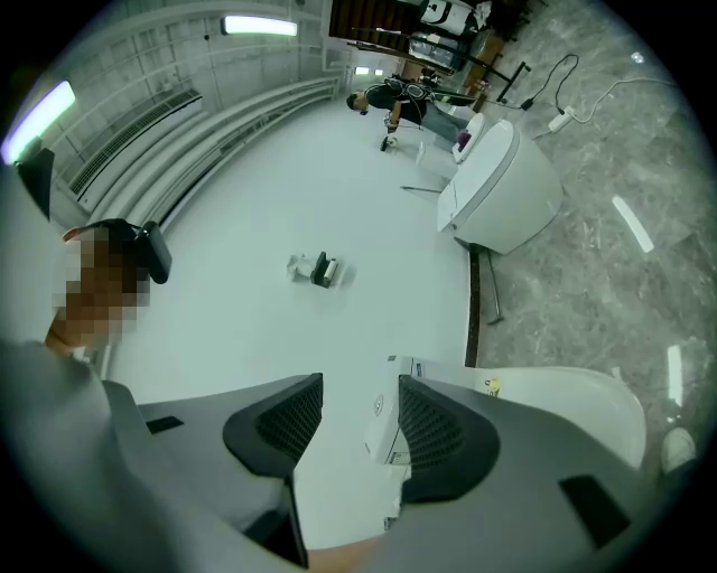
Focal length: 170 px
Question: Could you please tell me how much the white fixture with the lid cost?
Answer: Sorry, the photo doesn't show its price.

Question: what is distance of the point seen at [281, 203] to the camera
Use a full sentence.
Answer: The point seen at [281, 203] appears at a camera distance of 1078mm.

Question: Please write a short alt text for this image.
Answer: Fisheye gripper view of a room with white fixtures and a marbled floor.

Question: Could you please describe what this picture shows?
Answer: A fisheye view past two dark gripper jaws shows a smooth pale surface with a few small items on it, white bathroom-style fixtures beside a grey marbled floor, and a person in dark clothing in the background.

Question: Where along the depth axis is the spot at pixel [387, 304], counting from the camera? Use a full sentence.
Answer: From the look of it, the spot at pixel [387, 304] is 931mm from the camera.

